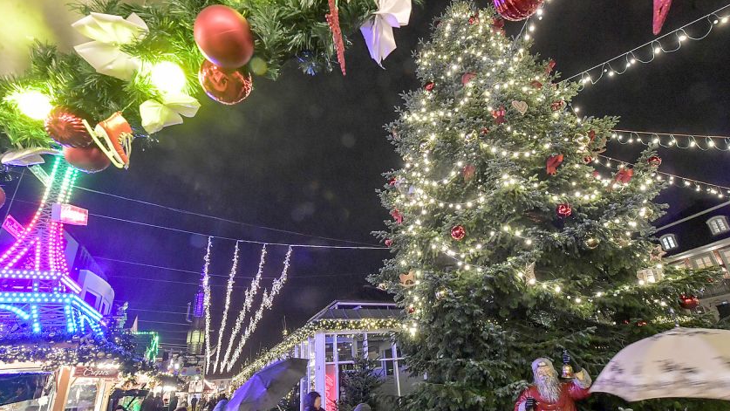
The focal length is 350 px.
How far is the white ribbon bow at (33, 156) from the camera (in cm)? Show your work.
Endpoints: (0, 161), (59, 153)
Physical span ≈ 29.3 cm
Span in the image = √((59 - 0)² + (161 - 153)²) = 60 px
Distance = focal length × physical span / span in the image = 350 × 29.3 / 60 = 170.9 cm
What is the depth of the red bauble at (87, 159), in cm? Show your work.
Endpoints: (65, 160), (109, 159)
Physical span ≈ 22.1 cm
Span in the image = √((109 - 65)² + (160 - 159)²) = 44 px
Distance = focal length × physical span / span in the image = 350 × 22.1 / 44 = 175.8 cm
